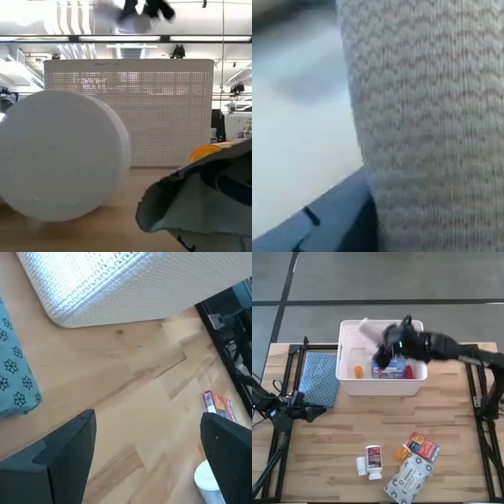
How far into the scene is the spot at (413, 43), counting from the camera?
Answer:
Roughly 72mm.
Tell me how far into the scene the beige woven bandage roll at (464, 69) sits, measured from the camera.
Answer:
Somewhere near 70mm.
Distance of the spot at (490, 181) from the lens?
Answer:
I'd estimate 71mm.
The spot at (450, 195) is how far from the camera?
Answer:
Estimated at 72mm.
